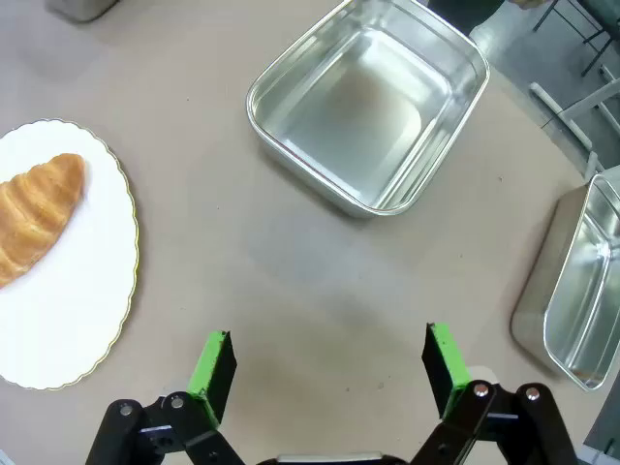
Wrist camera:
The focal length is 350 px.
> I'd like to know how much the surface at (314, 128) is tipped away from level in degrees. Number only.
1
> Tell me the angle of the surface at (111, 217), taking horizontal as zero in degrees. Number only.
8
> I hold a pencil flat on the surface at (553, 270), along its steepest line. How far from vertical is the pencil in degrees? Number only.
7
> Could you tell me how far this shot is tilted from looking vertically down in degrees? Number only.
11
